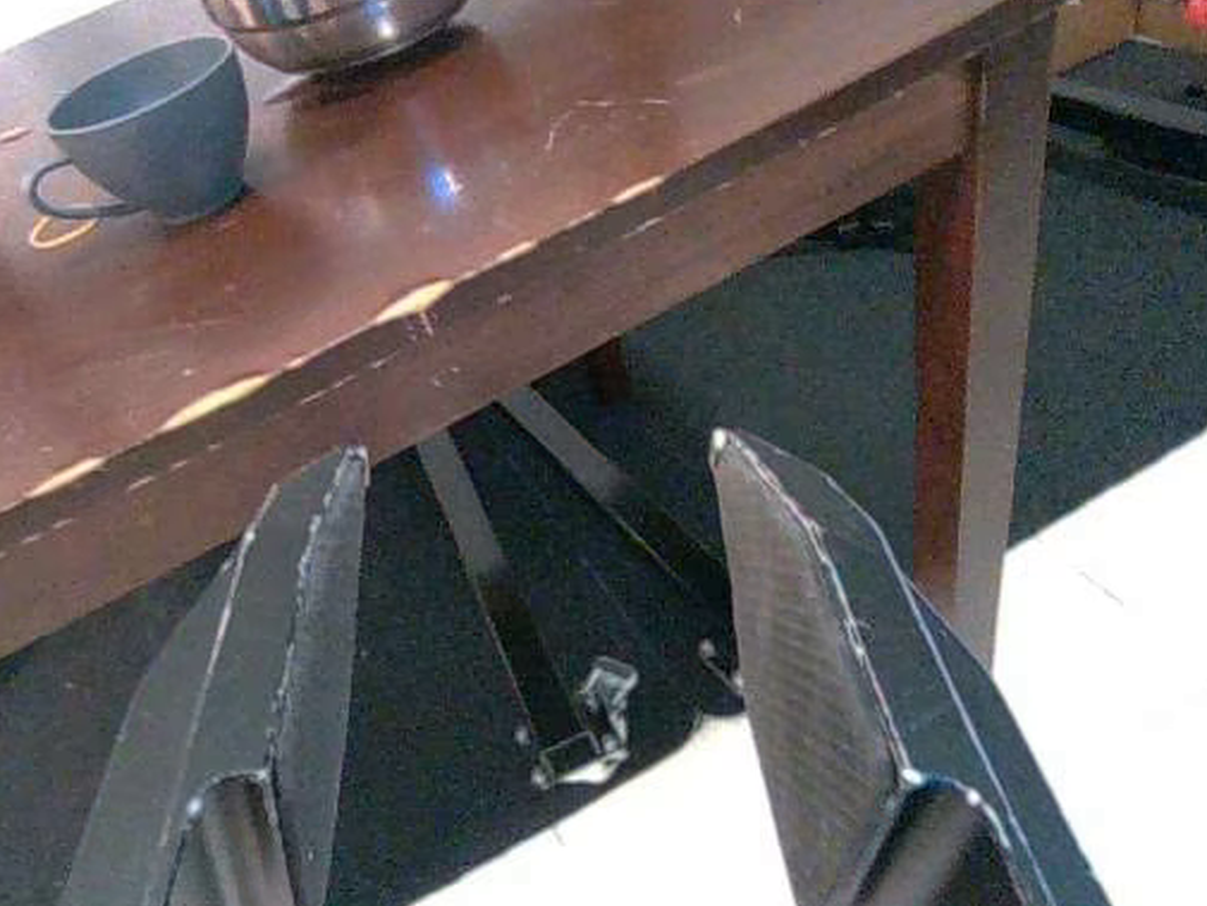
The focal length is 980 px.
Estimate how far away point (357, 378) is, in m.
0.348
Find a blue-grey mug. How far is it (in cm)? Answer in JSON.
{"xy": [154, 127], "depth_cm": 41.3}
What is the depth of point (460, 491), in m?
0.963
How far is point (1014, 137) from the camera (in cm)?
42.8
